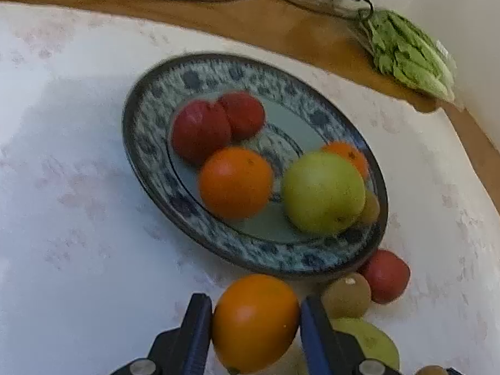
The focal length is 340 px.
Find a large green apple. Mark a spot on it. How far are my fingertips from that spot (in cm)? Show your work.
Where the fingertips would meet: at (251, 305), depth ~ 13.1 cm
Large green apple: at (322, 188), depth ~ 15.8 cm
Ahead = object depth - fingertip depth = 15.8 - 13.1 = 2.7 cm
Right of the fingertips ~ 3.4 cm
Down from the fingertips ~ -4.9 cm
Total distance = sqrt(ahead**2 + right**2 + down**2) = sqrt(2.7**2 + 3.4**2 + (-4.9)**2) = 6.5 cm
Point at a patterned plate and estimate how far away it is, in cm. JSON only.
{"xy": [304, 121], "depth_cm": 24.8}
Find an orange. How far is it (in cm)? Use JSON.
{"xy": [256, 317], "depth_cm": 10.5}
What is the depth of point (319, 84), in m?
0.31
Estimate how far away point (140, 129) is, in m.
0.17
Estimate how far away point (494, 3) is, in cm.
45.0
